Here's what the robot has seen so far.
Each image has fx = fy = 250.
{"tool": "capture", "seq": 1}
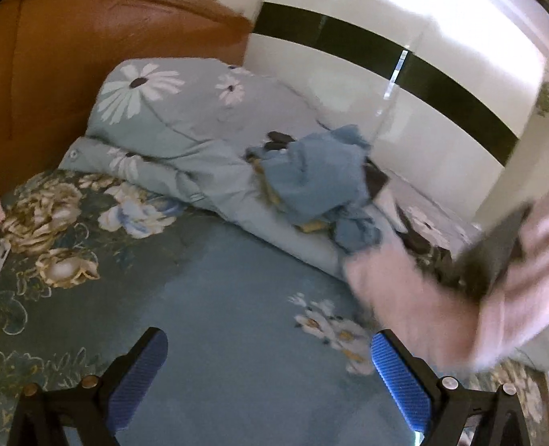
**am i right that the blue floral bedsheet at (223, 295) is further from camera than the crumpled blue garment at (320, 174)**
No.

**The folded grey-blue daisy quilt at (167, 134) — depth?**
48.9 centimetres.

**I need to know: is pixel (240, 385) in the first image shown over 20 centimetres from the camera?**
Yes.

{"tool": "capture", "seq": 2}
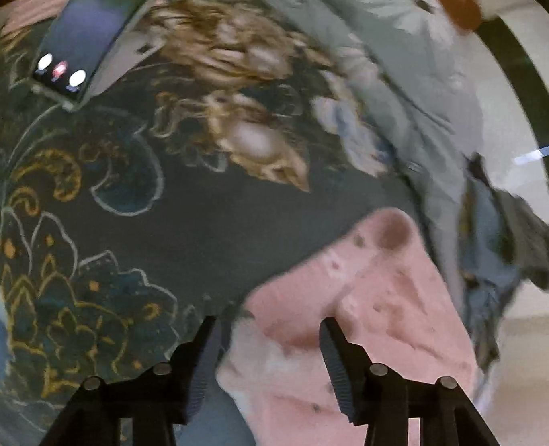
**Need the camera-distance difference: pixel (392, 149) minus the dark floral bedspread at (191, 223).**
22.8 centimetres.

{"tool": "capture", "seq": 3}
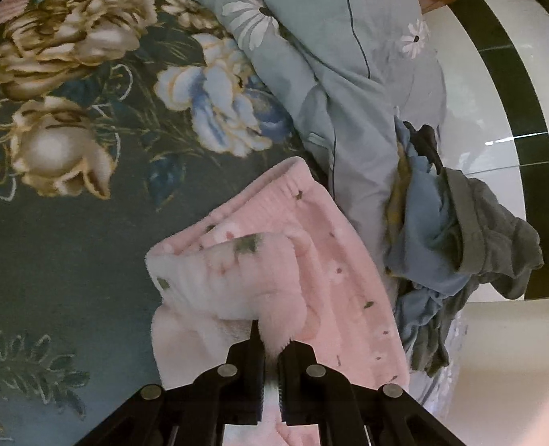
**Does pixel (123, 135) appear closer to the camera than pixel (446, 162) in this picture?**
Yes.

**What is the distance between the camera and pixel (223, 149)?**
25.4 centimetres.

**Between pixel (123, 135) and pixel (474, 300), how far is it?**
221.4 centimetres.

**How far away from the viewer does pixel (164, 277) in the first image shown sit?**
35.7 centimetres.

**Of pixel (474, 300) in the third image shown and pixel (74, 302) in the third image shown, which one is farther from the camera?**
Pixel (474, 300) in the third image shown.

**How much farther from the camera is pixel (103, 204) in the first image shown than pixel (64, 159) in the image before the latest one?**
31.1 centimetres.

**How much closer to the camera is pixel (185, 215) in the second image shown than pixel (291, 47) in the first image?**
122.9 centimetres.

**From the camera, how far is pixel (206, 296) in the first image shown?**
35.6 centimetres.

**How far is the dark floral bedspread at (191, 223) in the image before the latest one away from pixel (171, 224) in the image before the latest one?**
1.5 centimetres.

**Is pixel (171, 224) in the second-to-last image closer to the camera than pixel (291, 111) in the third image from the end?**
Yes.

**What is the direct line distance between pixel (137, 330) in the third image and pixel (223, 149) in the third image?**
19.7 centimetres.

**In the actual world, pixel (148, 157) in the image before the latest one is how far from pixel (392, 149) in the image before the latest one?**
39.8 centimetres.

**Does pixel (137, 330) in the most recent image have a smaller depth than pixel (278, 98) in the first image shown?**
Yes.

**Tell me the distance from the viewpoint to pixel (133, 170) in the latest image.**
18.8 centimetres.

